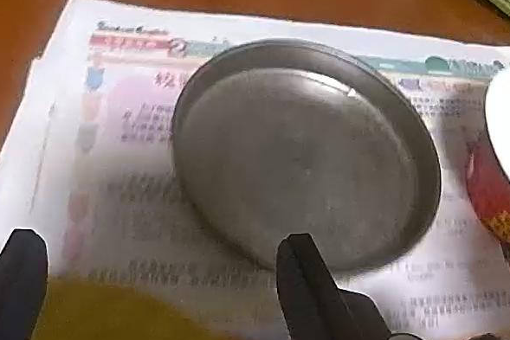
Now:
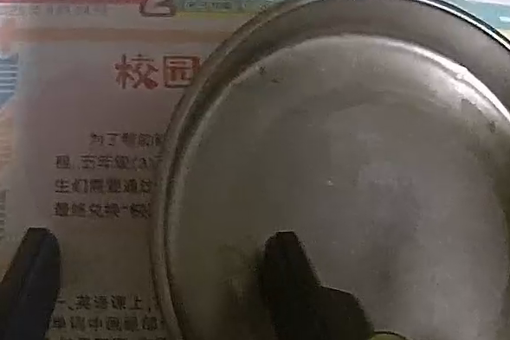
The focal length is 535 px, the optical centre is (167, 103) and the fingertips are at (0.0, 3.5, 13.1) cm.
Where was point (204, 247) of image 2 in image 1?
[198, 156]
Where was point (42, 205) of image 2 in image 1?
[115, 135]
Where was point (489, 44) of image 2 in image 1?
[367, 77]
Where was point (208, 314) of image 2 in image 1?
[199, 186]
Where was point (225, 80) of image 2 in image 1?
[208, 84]
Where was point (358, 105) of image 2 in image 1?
[285, 103]
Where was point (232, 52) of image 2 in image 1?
[209, 69]
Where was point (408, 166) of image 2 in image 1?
[314, 135]
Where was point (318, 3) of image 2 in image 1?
[259, 48]
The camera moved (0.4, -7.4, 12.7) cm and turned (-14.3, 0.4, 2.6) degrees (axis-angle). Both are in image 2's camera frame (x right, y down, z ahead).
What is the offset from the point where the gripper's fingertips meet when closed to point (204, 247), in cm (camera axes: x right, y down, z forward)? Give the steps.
Match in image 1: (198, 156)
Lens distortion: small
Corrected for the turn = (198, 156) rotated by (14.3, -0.4, -2.6) degrees = (194, 20)
Shift in y = 20 - 247 = -227 px
Pixels from centre = 20 - 103 = -83 px
Depth = (focal length · move down - pixels from centre · move ahead) / shift = (535 · (-7.4) - (-83) · 12.7) / (-227) = (-3959 - (-1054.1)) / (-227) = -2904.9 / (-227) = 12.8 cm
Right of the camera = (x - centre x) · depth / focal length = (204 - 167) · 12.8 / 535 = 0.9 cm
Down from the camera = (y - centre y) · depth / focal length = (247 - 103) · 12.8 / 535 = 3.4 cm
Offset = (right, down, depth) - fingertips = (0.9, 3.4, 12.8) - (0.0, 3.5, 13.1) = (0.9, -0.1, -0.3) cm
Is that point where the fingertips would close? yes
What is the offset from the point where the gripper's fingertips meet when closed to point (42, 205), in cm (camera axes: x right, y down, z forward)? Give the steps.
Match in image 1: (115, 135)
Lens distortion: small
Corrected for the turn = (115, 135) rotated by (14.3, -0.4, -2.6) degrees = (109, 3)
Shift in y = 3 - 205 = -202 px
Pixels from centre = 3 - 103 = -100 px
Depth = (focal length · move down - pixels from centre · move ahead) / shift = (535 · (-7.4) - (-100) · 12.7) / (-202) = (-3959 - (-1270)) / (-202) = -2689 / (-202) = 13.3 cm
Right of the camera = (x - centre x) · depth / focal length = (42 - 167) · 13.3 / 535 = -3.1 cm
Down from the camera = (y - centre y) · depth / focal length = (205 - 103) · 13.3 / 535 = 2.5 cm
Offset = (right, down, depth) - fingertips = (-3.1, 2.5, 13.3) - (0.0, 3.5, 13.1) = (-3.1, -1.0, 0.2) cm
Is that point where the fingertips would close? maybe
